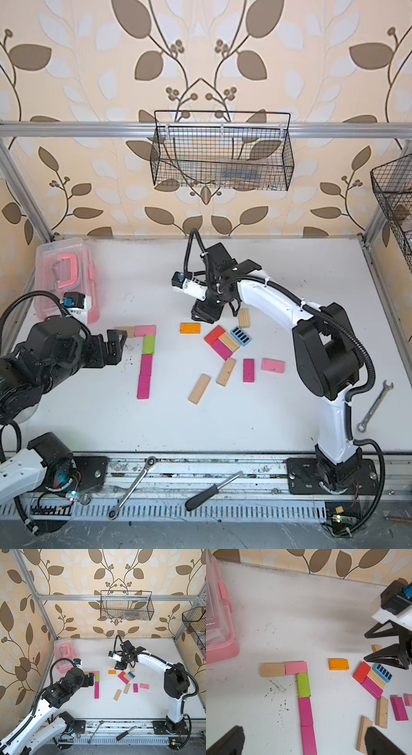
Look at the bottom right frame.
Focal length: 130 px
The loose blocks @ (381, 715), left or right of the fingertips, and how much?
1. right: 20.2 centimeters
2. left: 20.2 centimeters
1
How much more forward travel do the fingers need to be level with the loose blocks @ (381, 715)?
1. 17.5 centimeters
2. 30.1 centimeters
1
